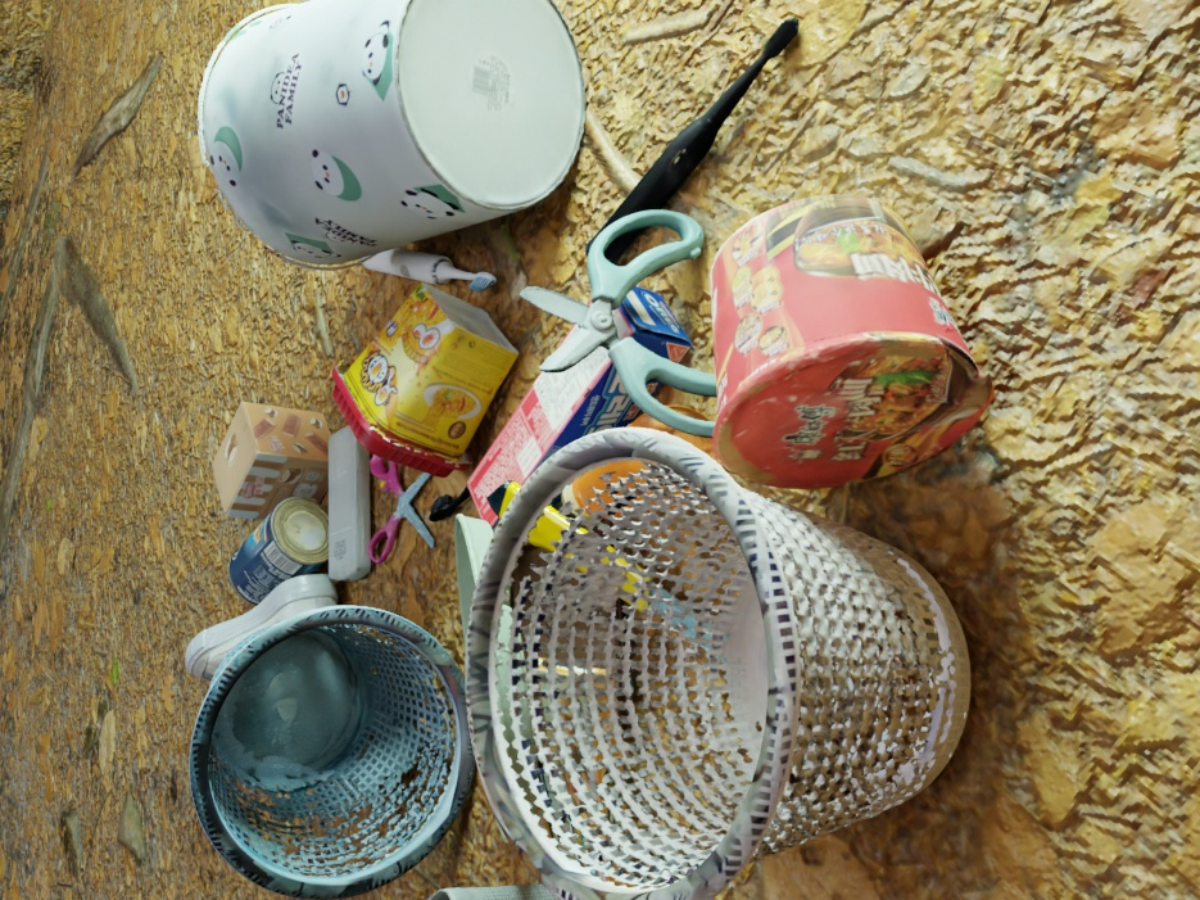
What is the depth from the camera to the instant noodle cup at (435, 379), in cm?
97.0
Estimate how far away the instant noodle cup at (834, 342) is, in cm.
62.1
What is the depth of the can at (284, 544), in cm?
119.3
